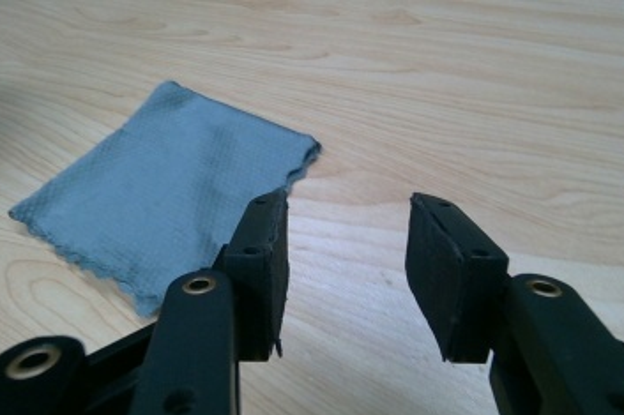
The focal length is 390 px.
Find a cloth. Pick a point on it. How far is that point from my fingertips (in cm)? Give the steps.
Where the fingertips would meet: at (348, 234), depth ≈ 11.2 cm
Cloth: at (163, 186), depth ≈ 20.9 cm
Ahead = object depth - fingertip depth = 20.9 - 11.2 = 9.7 cm
Right of the fingertips ≈ -9.3 cm
Down from the fingertips ≈ -2.0 cm
Straight-line distance = √(ahead² + right² + down²) = √(9.7² + (-9.3)² + (-2.0)²) = 13.6 cm
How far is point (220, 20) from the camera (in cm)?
33.6
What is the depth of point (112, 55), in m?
0.320
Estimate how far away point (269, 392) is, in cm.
13.9
